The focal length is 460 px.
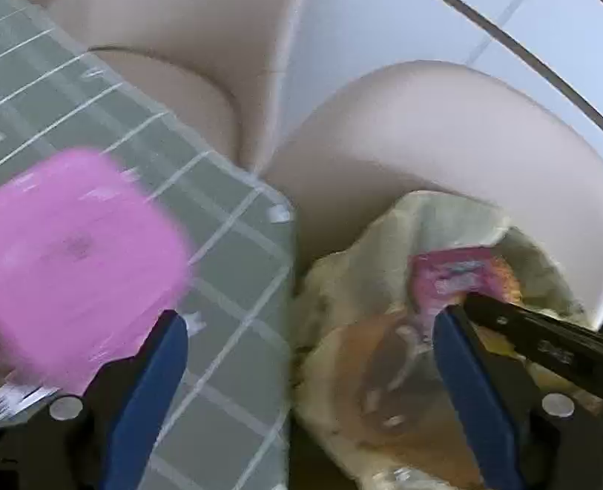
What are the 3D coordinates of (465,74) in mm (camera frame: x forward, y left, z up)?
(312, -125, 128)

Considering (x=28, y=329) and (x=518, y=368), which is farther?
(x=28, y=329)

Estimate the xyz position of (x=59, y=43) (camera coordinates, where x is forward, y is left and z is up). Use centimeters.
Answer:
(31.8, 20.6, 16.6)

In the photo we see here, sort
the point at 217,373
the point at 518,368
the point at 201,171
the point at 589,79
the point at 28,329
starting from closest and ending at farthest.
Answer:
the point at 518,368 → the point at 28,329 → the point at 217,373 → the point at 201,171 → the point at 589,79

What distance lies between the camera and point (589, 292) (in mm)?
391

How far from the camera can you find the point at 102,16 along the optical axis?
0.718 m

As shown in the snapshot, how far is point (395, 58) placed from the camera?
0.861 m

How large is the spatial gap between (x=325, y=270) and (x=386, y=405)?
124 millimetres

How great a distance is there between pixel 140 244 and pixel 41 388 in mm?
100

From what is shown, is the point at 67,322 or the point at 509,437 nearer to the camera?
the point at 509,437

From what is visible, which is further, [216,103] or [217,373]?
[216,103]

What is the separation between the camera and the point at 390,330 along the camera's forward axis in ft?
0.767

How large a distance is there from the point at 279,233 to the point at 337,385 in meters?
0.112

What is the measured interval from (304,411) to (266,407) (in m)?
0.030

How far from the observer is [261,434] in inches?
9.45

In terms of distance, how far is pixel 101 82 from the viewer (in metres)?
0.316

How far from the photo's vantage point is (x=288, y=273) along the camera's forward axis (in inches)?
11.74

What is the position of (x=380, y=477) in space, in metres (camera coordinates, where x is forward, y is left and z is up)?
(0.240, -0.045, -0.137)

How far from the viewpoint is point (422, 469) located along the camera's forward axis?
222 mm

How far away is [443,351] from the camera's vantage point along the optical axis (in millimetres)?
108

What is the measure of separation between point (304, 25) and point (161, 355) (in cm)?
93.2

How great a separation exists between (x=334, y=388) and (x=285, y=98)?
0.898 metres

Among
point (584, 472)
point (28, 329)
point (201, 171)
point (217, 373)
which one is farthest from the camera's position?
point (201, 171)
